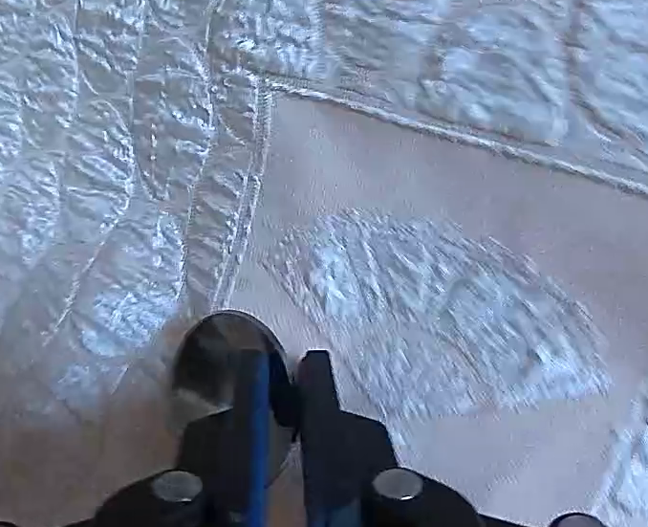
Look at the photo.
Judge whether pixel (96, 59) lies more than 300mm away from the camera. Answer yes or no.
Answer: no
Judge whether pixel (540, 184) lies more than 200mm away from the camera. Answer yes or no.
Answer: no
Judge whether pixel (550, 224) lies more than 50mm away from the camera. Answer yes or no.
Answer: yes
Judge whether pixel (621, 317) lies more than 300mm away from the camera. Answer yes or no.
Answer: no
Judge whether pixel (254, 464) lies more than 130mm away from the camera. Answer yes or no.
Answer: no
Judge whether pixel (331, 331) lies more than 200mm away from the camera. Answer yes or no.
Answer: no
